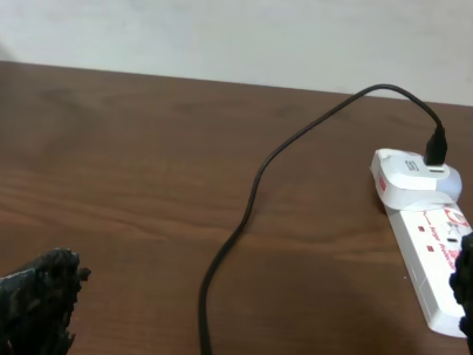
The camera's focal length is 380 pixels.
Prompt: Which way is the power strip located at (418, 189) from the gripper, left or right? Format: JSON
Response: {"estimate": "right"}

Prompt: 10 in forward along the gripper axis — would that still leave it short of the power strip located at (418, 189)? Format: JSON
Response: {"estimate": false}

